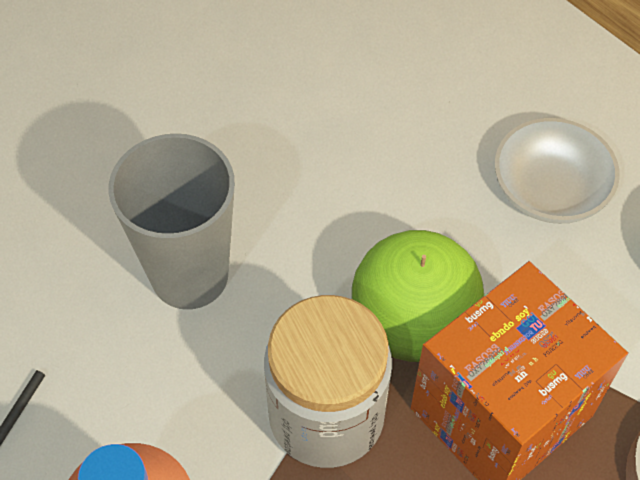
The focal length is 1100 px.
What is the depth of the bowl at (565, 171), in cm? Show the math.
True span ≈ 8.4 cm
Edge pixels: (495, 171), (618, 171)
Span in the image = 618 − 495 = 123 px
Distance from the camera = focal length × true span ÷ span in the image = 1100 × 8.4 ÷ 123 = 75.1 cm
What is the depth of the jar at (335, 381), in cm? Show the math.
True span ≈ 6.8 cm
Edge pixels: (265, 381), (389, 381)
Span in the image = 389 − 265 = 124 px
Distance from the camera = focal length × true span ÷ span in the image = 1100 × 6.8 ÷ 124 = 60.3 cm
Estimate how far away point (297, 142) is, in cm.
78.8
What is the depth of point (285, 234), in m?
0.75
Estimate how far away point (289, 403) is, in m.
0.60
